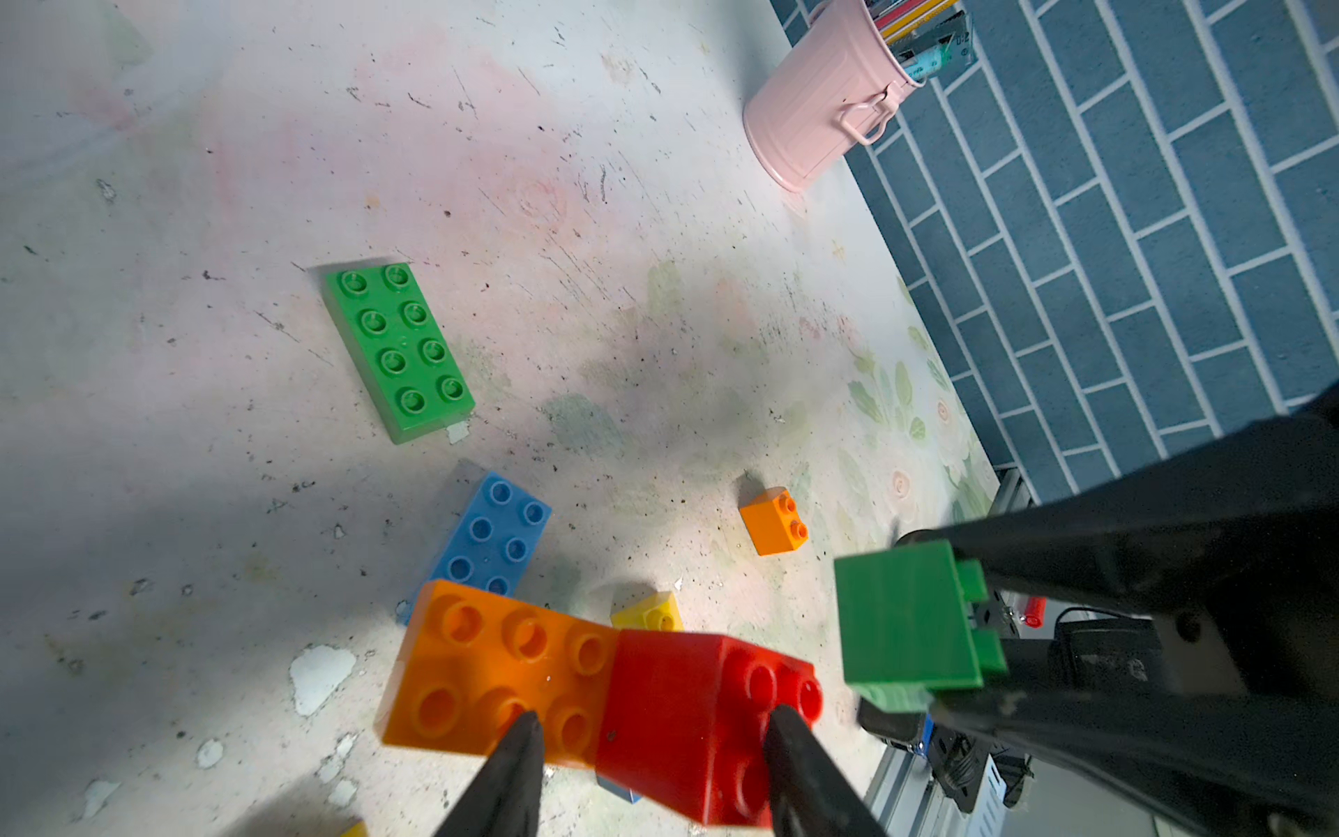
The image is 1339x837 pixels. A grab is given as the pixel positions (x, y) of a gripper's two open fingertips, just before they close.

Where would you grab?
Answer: [[328, 379], [459, 342]]

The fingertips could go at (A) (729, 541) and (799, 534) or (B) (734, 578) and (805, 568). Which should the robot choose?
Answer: A

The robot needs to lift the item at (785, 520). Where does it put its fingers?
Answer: [[763, 569], [768, 475]]

